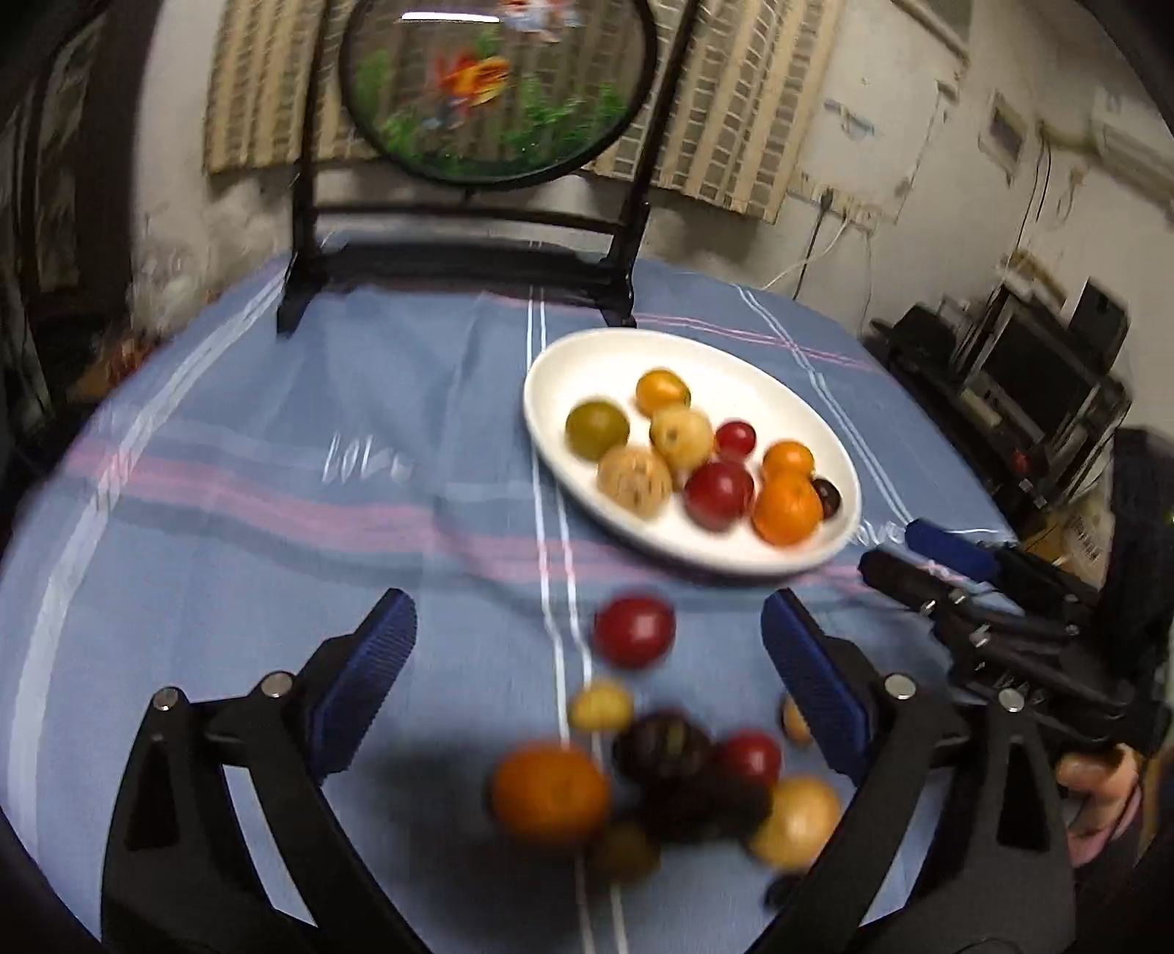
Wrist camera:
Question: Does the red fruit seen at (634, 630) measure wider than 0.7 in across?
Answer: Yes

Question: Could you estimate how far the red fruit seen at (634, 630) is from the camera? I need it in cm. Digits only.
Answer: 18.2

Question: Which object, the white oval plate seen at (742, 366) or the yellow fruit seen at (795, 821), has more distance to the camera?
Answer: white oval plate

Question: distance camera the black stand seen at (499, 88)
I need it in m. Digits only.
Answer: 0.300

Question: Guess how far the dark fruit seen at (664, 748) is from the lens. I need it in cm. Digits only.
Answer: 15.6

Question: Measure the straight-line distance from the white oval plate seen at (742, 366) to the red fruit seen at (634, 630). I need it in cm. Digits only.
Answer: 29.5

